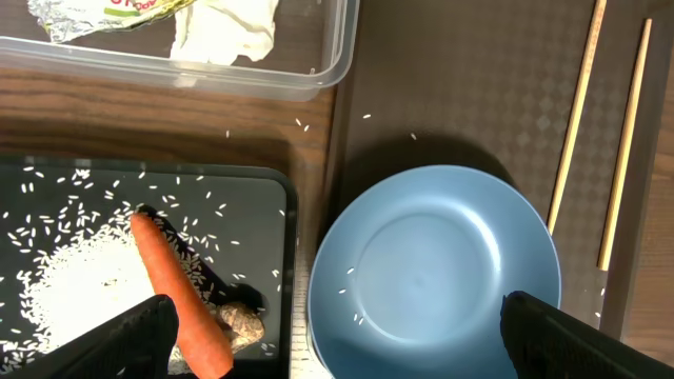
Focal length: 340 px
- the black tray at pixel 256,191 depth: 0.286 m
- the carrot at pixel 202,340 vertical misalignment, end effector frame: Down: 0.131 m
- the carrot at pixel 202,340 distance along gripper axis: 0.099 m
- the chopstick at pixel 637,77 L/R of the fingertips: Right
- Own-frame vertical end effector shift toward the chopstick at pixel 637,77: Up
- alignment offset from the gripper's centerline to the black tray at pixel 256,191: Left: 0.069 m and down: 0.054 m
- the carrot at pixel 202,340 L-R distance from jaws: Left: 0.097 m
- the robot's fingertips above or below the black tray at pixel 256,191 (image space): Below
